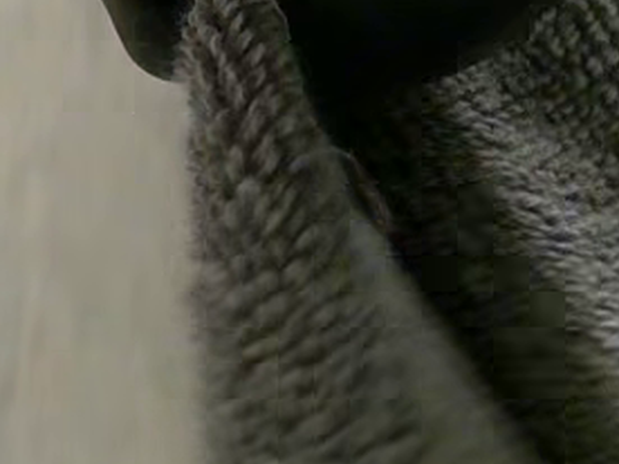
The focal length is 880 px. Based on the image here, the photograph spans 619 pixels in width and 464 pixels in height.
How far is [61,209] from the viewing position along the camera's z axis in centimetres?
60.8

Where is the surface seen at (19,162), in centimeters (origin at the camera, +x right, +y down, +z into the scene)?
(-20.6, -4.9, 60.6)

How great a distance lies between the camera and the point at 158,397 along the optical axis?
0.60m

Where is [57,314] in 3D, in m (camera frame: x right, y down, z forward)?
(-0.172, 0.056, 0.591)

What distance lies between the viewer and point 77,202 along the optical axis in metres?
0.61

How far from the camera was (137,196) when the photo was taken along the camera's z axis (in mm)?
625

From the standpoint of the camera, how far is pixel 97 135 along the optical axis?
24.67 inches

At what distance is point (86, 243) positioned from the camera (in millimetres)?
607

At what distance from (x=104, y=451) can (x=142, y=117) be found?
0.24 meters

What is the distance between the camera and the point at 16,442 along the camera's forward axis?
0.57 meters

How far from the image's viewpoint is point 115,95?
63.8 centimetres
